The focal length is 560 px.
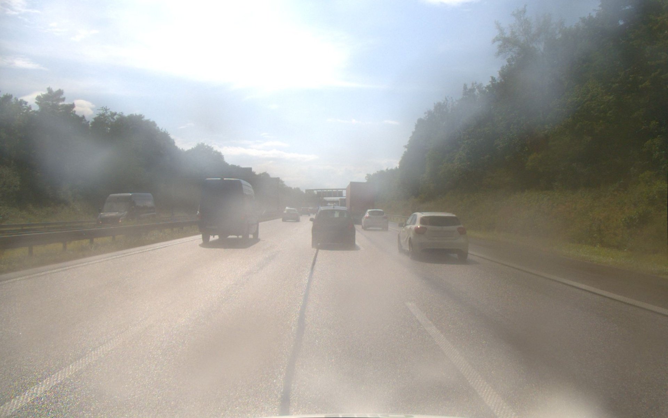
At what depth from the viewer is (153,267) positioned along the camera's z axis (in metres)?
14.1

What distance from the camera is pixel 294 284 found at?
36.5ft

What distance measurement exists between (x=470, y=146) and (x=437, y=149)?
22.3 m

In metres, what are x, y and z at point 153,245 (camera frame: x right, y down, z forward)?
(-7.35, 1.51, 22.18)

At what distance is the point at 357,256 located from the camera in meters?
18.0

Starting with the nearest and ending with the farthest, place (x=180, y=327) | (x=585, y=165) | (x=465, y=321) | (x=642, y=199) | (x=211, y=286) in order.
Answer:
1. (x=180, y=327)
2. (x=465, y=321)
3. (x=211, y=286)
4. (x=642, y=199)
5. (x=585, y=165)

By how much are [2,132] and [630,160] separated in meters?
73.5

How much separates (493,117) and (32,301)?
53478mm

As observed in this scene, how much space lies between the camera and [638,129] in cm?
3011

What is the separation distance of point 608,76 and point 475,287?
23.2 m

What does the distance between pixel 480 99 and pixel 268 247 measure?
4571cm

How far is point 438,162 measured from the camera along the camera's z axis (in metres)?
77.0

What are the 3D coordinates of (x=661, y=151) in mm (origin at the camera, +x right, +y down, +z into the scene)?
(14688, -2359, 25582)

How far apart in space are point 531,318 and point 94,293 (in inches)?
286

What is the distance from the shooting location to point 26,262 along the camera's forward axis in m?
13.7

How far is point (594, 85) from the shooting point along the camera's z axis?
31565 millimetres

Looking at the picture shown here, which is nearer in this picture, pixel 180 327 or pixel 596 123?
pixel 180 327

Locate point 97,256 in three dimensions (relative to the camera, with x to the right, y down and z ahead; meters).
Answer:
(-7.42, 1.50, 17.22)

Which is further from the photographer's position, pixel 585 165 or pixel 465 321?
pixel 585 165

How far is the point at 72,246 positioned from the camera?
1821cm

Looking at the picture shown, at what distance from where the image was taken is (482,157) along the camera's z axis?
5597 cm

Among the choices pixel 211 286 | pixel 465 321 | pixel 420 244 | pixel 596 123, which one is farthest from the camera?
pixel 596 123

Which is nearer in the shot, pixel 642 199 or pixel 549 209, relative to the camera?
pixel 642 199
